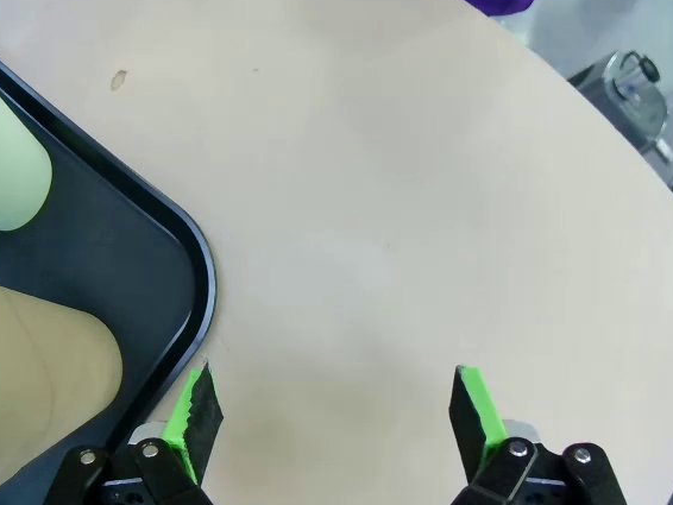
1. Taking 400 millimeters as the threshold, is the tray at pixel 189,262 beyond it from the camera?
Nope
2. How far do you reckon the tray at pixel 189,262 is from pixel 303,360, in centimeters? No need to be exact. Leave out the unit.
9
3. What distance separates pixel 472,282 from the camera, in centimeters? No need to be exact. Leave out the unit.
27
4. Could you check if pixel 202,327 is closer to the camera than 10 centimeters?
Nope
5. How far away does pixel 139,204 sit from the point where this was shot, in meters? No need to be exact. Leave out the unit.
0.24
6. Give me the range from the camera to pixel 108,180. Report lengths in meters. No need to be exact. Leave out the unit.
0.24
